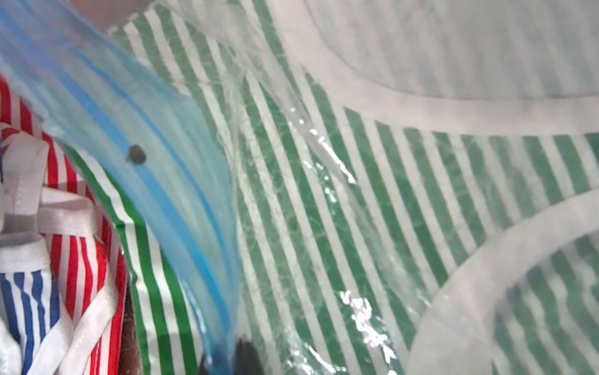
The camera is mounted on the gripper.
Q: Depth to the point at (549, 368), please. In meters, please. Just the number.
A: 0.183
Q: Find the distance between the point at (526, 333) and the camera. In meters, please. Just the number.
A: 0.180
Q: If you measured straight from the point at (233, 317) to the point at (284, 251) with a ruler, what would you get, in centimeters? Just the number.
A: 8.9
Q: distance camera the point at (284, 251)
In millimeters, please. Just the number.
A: 181
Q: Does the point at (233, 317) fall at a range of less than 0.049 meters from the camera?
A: no
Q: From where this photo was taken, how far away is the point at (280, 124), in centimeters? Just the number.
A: 17.3
